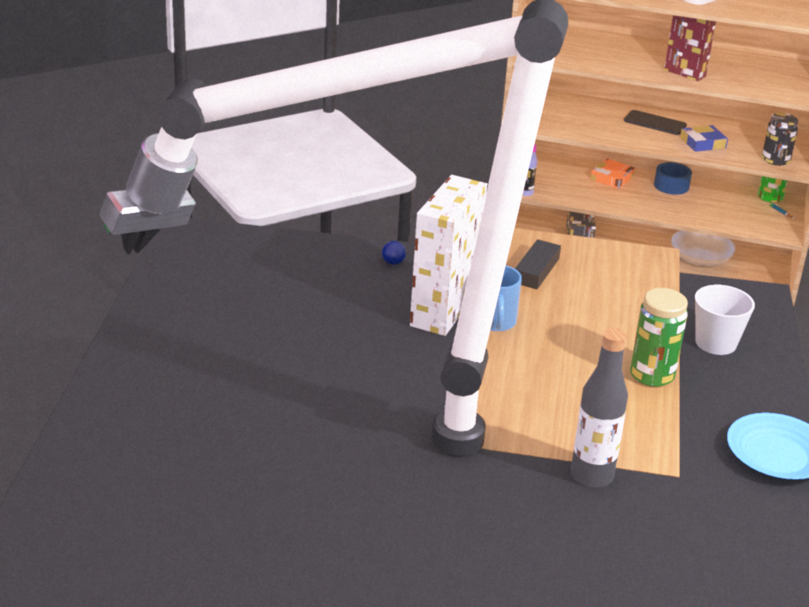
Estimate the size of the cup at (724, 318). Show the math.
True size ≈ 11.1 cm
Opposite edges: (724, 285), (724, 354)
Size in pixels = 354 - 285 = 69 px
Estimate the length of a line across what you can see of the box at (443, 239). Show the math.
True size ≈ 24.4 cm
Opposite edges: (424, 329), (457, 176)
Size in pixels = √((457 - 424)² + (329 - 176)²) = 157 px
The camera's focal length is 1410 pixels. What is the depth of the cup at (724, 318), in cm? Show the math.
Depth = focal length × true size / size in pixels = 1410 × 11.1 / 69 = 226.8 cm
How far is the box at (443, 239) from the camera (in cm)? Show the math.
Depth = focal length × true size / size in pixels = 1410 × 24.4 / 157 = 219.1 cm
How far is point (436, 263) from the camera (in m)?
2.136
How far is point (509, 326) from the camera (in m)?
2.220
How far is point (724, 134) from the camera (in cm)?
361.1
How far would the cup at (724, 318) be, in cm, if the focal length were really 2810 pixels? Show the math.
Depth = focal length × true size / size in pixels = 2810 × 11.1 / 69 = 452.0 cm
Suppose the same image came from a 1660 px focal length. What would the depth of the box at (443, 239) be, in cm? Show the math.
Depth = focal length × true size / size in pixels = 1660 × 24.4 / 157 = 258.0 cm
